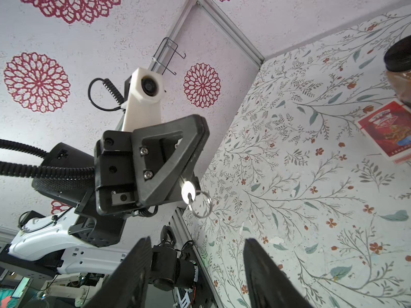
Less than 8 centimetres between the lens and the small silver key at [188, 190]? No.
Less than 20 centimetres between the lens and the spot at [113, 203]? Yes.
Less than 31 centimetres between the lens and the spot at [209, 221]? No.
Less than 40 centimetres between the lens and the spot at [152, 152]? Yes.
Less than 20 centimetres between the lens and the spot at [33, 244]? No.
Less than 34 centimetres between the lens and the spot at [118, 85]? No.
